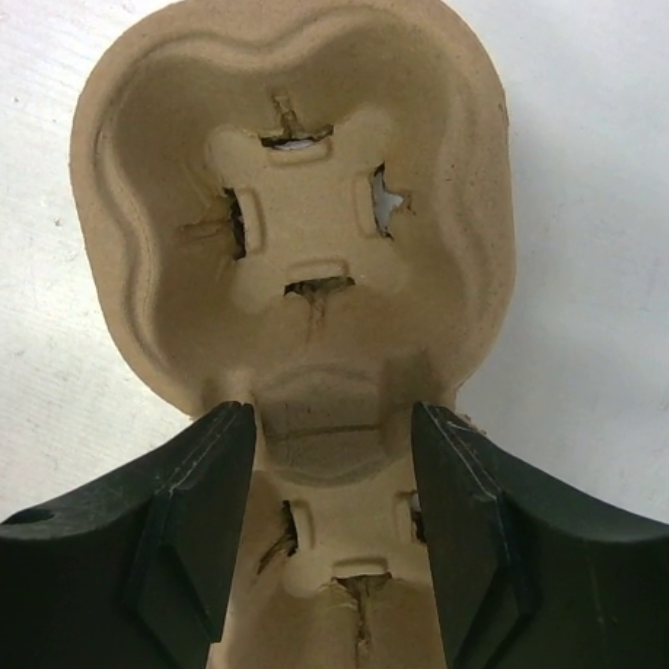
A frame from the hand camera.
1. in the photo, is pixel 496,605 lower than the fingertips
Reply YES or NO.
YES.
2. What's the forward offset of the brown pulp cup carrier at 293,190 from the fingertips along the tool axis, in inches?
2in along the approach axis.
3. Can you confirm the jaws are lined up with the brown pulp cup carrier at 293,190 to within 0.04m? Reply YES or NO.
YES
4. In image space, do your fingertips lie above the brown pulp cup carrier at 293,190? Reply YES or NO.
NO.
